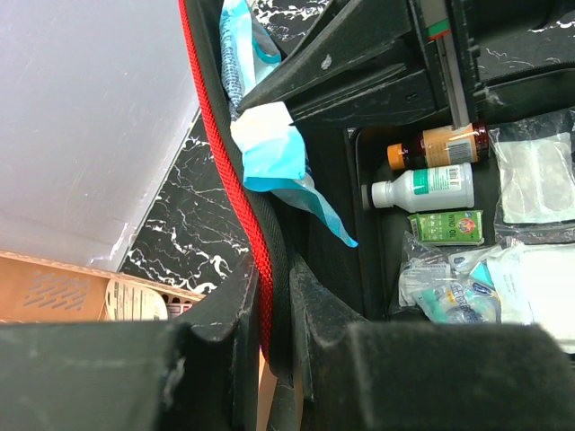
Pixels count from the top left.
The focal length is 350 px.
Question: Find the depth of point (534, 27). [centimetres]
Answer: 15.1 centimetres

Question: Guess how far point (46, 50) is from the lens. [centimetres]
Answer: 44.3 centimetres

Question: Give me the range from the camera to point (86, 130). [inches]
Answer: 20.2 inches

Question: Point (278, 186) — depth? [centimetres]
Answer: 12.7 centimetres

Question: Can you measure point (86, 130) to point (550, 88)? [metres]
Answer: 0.562 metres

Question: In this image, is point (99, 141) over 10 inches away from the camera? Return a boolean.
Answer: True

